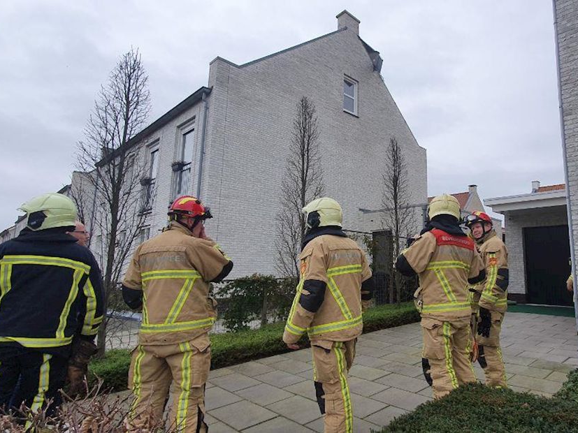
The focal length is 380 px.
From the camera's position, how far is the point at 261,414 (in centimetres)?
414

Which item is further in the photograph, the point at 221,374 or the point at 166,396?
the point at 221,374

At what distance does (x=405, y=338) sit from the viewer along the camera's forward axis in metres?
7.87

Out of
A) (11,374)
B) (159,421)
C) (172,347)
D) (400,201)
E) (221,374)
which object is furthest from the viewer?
(400,201)

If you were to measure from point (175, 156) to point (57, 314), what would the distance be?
449 inches

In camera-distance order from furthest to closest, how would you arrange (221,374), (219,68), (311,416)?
(219,68) → (221,374) → (311,416)

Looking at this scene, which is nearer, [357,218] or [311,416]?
[311,416]

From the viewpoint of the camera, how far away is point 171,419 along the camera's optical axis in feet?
10.2

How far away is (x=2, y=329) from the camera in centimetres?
248

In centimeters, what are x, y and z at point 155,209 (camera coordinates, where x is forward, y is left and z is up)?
(1426, 490, 25)

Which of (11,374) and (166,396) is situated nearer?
(11,374)

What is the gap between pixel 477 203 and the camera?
31423 millimetres

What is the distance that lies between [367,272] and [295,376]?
100 inches

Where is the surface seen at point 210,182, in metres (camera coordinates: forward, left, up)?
(10.95, 2.23, 0.96)

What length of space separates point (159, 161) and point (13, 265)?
12.4 meters

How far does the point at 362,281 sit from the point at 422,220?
10.1 meters

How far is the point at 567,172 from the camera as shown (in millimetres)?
5501

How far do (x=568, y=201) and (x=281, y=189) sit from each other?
8371mm

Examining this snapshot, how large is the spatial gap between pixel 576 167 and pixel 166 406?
6223 mm

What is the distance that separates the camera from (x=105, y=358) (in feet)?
19.1

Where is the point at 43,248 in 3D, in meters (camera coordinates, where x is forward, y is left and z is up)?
(2.67, 1.67, -0.22)

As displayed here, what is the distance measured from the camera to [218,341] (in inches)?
258

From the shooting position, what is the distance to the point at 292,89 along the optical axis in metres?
13.2
